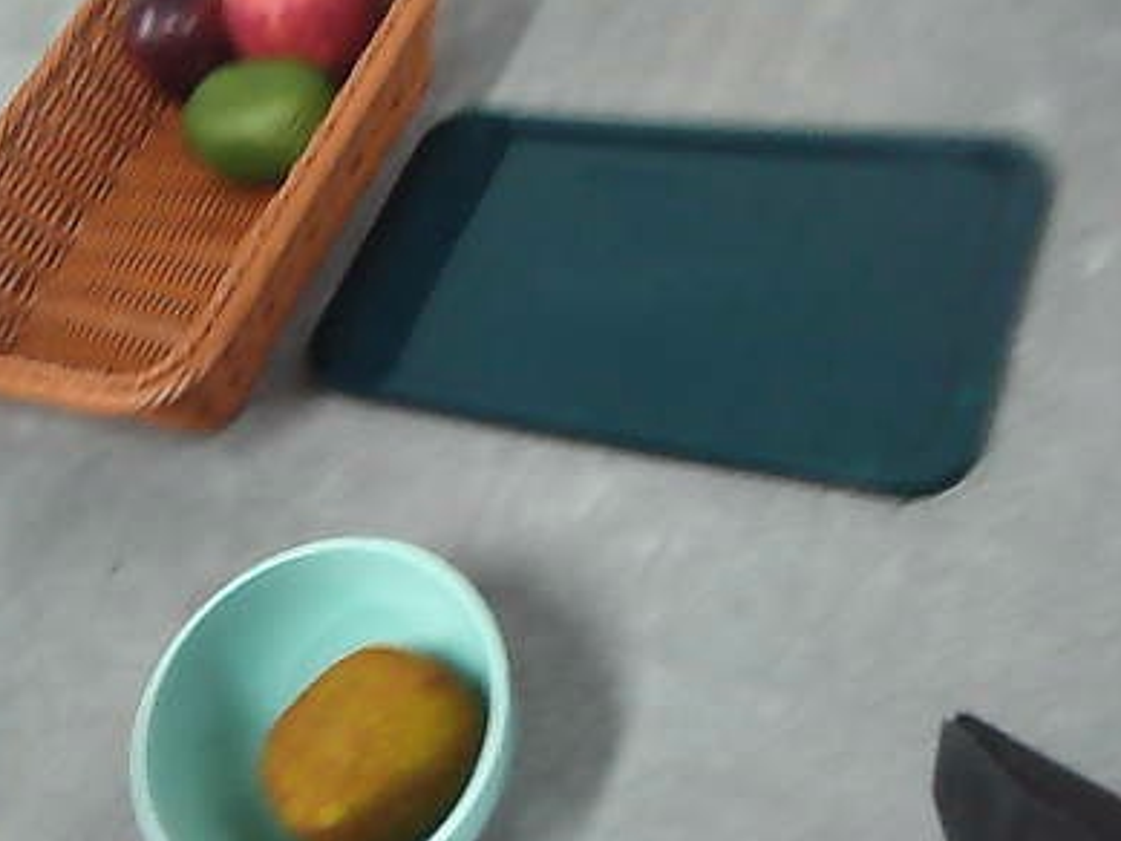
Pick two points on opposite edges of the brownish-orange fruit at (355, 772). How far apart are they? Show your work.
Real size ~ 6.9 cm
Opposite edges: (293, 835), (454, 674)
Size in the image = sqrt((454 - 293)**2 + (835 - 674)**2) = 228 px
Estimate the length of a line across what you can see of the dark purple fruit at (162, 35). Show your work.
Real size ~ 4.7 cm
Opposite edges: (129, 41), (223, 25)
Size in the image = sqrt((223 - 129)**2 + (41 - 25)**2) = 95 px
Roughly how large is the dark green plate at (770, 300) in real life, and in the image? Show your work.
Real size ~ 26.7 cm
Opposite edges: (380, 216), (1010, 328)
Size in the image = sqrt((1010 - 380)**2 + (328 - 216)**2) = 640 px
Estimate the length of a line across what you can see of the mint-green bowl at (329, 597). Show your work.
Real size ~ 12.0 cm
Opposite edges: (134, 730), (514, 730)
Size in the image = 514 - 134 = 380 px
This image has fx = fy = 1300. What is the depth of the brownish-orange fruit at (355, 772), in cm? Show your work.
Distance = focal length * real size / size in the image = 1300 * 6.9 / 228 = 39.3 cm
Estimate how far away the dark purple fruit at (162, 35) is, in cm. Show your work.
Distance = focal length * real size / size in the image = 1300 * 4.7 / 95 = 64.3 cm
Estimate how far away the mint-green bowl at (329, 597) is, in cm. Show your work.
Distance = focal length * real size / size in the image = 1300 * 12.0 / 380 = 41.1 cm
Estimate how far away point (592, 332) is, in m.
0.506
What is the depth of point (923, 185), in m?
0.496
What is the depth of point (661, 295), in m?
0.506
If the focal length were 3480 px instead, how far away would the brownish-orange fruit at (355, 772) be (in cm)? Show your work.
Distance = focal length * real size / size in the image = 3480 * 6.9 / 228 = 105.3 cm
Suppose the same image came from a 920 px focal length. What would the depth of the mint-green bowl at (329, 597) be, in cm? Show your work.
Distance = focal length * real size / size in the image = 920 * 12.0 / 380 = 29.1 cm
